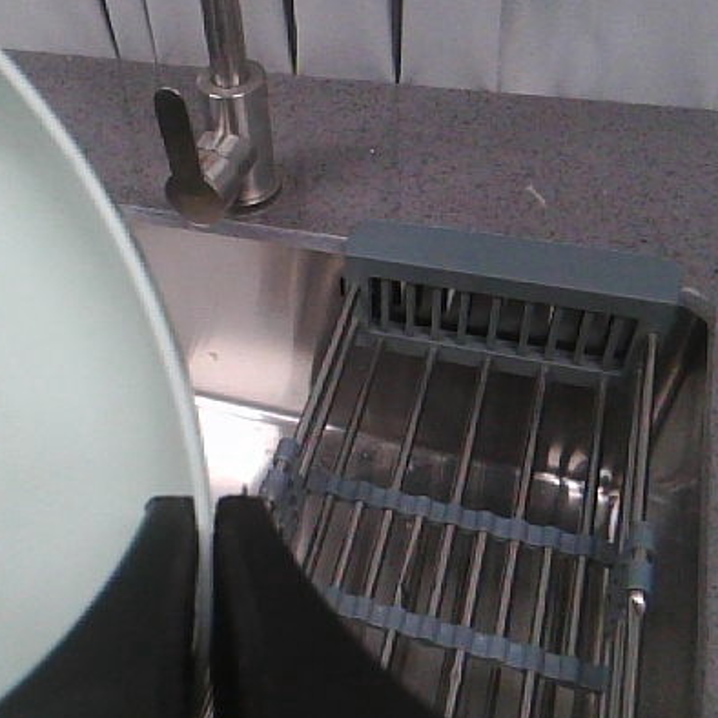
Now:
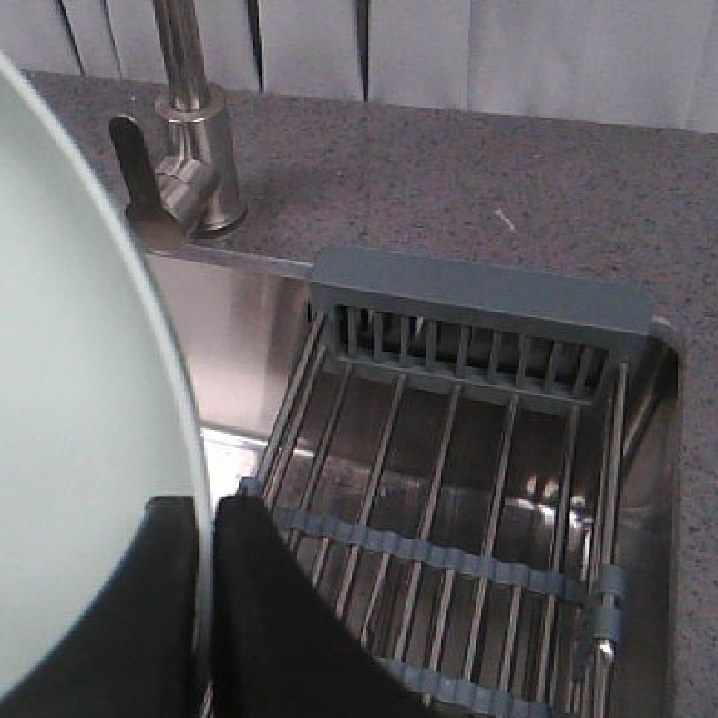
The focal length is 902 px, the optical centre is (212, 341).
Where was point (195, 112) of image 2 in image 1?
[235, 87]
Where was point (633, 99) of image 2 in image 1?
[661, 79]
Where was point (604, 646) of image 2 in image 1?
[636, 596]
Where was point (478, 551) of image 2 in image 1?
[509, 514]
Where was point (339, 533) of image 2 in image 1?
[373, 497]
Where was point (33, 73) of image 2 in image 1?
[71, 58]
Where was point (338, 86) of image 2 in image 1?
[370, 68]
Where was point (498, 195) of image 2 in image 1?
[529, 172]
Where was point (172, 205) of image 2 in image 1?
[212, 177]
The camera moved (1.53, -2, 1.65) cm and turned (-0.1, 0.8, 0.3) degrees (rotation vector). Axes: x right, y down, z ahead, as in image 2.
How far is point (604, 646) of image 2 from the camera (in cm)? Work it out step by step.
Match in image 1: (636, 596)
Lens distortion: small
With the camera's turn undone = (636, 596) rotated by (0.1, -0.8, -0.3) degrees = (622, 590)
Parallax in y = 590 - 646 = -56 px
Pixels from centre = 590 - 341 = 249 px
Depth = (focal length * move down - pixels from centre * move ahead) / parallax = (902 * (-2) - 249 * 1.65) / (-56) = (-1804 - 410.85) / (-56) = -2214.85 / (-56) = 39.6 cm
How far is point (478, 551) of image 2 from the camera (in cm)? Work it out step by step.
Match in image 1: (509, 514)
Lens distortion: small
With the camera's turn undone = (509, 514) rotated by (0.1, -0.8, -0.3) degrees = (496, 510)
Parallax in y = 510 - 551 = -41 px
Pixels from centre = 510 - 341 = 169 px
Depth = (focal length * move down - pixels from centre * move ahead) / parallax = (902 * (-2) - 169 * 1.65) / (-41) = (-1804 - 278.85) / (-41) = -2082.85 / (-41) = 50.8 cm
